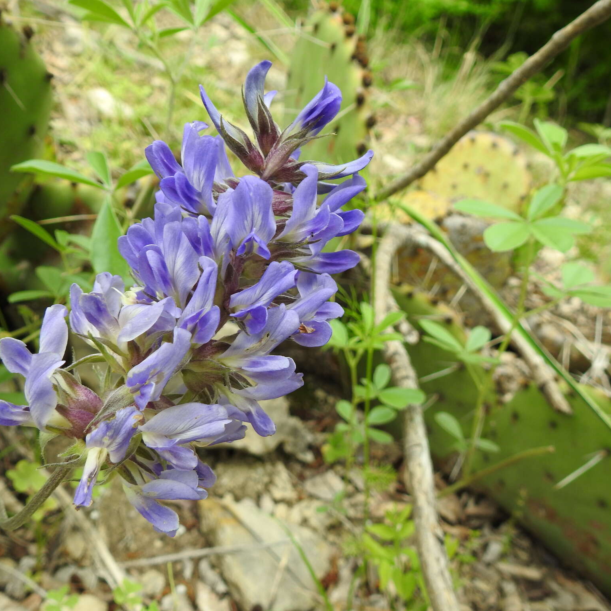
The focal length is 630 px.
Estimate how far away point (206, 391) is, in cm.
10.5
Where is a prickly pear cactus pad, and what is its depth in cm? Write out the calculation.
Location: (480, 173)
Edges: (420, 179), (527, 168)
Apparent size = √((527 − 420)² + (179 − 168)²) = 108 px
Real size ≈ 6.3 cm
Depth = focal length × real size / apparent size = 630 × 6.3 / 108 = 36.8 cm
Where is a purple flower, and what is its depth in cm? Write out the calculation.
Location: (277, 141)
Edges: (203, 104), (368, 162)
Apparent size = √((368 − 203)² + (162 − 104)²) = 175 px
Real size ≈ 3.0 cm
Depth = focal length × real size / apparent size = 630 × 3.0 / 175 = 10.8 cm
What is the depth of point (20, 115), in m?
0.200
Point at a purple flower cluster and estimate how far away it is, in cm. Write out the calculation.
Location: (197, 306)
Edges: (76, 505), (337, 88)
Apparent size = √((337 − 76)² + (505 − 88)²) = 492 px
Real size ≈ 7.9 cm
Depth = focal length × real size / apparent size = 630 × 7.9 / 492 = 10.1 cm
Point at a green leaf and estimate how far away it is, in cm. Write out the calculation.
Location: (54, 171)
Edges: (11, 166), (105, 187)
Apparent size = √((105 − 11)² + (187 − 166)²) = 96 px
Real size ≈ 2.5 cm
Depth = focal length × real size / apparent size = 630 × 2.5 / 96 = 16.4 cm
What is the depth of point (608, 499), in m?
0.234
